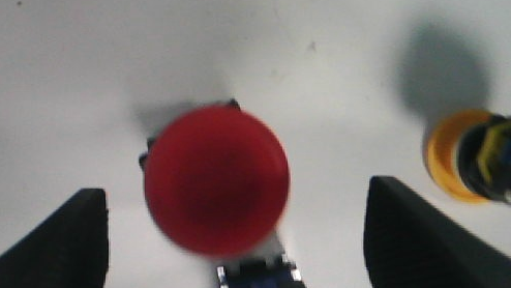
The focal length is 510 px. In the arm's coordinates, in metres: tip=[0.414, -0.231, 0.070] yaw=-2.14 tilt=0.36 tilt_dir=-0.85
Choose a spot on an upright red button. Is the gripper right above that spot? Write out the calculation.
Upright red button: pixel (215, 179)
Going straight down, the gripper lands at: (234, 210)
Gap right in the picture ~ -0.005 m
Gap up in the picture ~ 0.008 m
Picture right, in the arm's axes = (cos(yaw), sin(yaw)) = (cos(-2.14), sin(-2.14)) = (-0.539, -0.842)
Picture up, in the arm's axes = (-sin(yaw), cos(yaw)) = (0.842, -0.539)
Move = gap right * picture right + gap up * picture up = -0.005 * (-0.539, -0.842) + 0.008 * (0.842, -0.539) = (0.009, 0.000) m
Goal = tip + move = (0.414, -0.231) + (0.009, 0.000) = (0.423, -0.231) m
Distance to move = sqrt(0.009**2 + 0.000**2) = 0.009 m
Lined up (within 0.02 m)? 0.009 < 0.02, so yes
